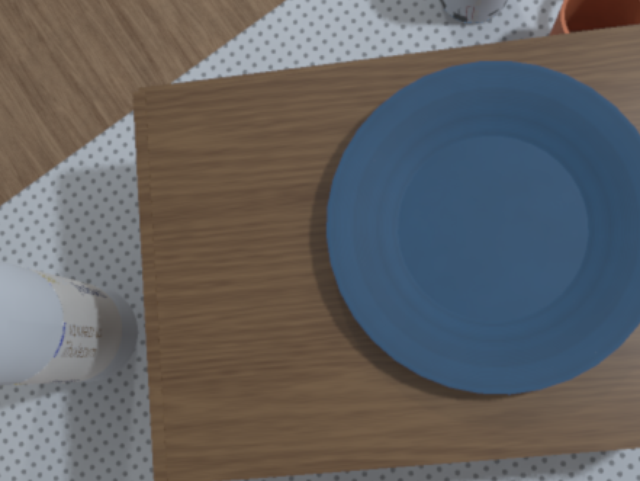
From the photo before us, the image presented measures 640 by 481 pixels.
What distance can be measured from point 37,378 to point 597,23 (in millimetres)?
558

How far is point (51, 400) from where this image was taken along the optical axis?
71.0 centimetres

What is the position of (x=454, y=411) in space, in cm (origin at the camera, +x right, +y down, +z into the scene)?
(8.8, 11.2, 49.3)

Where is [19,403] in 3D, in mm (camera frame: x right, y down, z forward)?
(-281, 152, 713)

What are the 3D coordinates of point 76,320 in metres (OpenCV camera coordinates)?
(-0.185, 0.061, 0.581)

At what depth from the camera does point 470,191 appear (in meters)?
0.51

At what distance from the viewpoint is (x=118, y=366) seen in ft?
2.28

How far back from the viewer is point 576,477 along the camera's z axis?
2.117 ft

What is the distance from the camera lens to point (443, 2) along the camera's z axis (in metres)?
0.71

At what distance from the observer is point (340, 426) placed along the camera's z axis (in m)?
0.50

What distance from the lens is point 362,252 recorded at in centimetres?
50.3

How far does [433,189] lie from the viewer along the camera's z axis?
0.51m

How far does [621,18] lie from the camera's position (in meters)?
0.65
